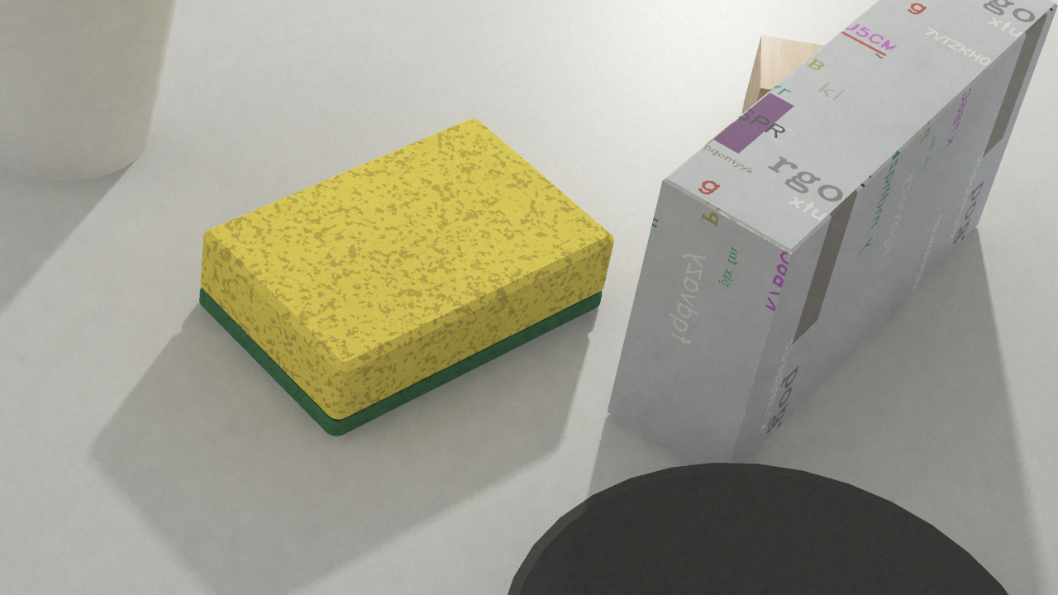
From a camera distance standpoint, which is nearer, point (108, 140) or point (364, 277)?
point (364, 277)

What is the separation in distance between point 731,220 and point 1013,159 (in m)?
0.221

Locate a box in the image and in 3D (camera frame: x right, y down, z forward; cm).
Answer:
(819, 218), at (7.8, -2.1, 62.4)

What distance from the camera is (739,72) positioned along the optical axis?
821 mm

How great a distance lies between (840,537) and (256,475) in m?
0.163

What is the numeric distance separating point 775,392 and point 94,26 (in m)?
0.224

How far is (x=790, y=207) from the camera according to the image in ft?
2.053

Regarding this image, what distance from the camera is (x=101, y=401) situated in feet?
2.177

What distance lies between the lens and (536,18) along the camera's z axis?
82.7cm

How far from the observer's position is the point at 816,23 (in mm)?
849

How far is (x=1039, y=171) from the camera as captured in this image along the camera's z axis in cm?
80.4

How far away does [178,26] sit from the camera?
79.4 centimetres

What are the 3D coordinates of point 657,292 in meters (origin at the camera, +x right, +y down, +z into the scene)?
(0.036, -0.001, 0.650)

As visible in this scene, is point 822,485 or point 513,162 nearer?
point 822,485

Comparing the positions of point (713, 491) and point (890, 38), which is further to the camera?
point (890, 38)

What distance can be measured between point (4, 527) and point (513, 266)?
165 millimetres

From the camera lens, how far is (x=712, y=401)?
65.9cm

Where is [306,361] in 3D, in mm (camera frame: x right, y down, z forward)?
(-63, 18, 659)
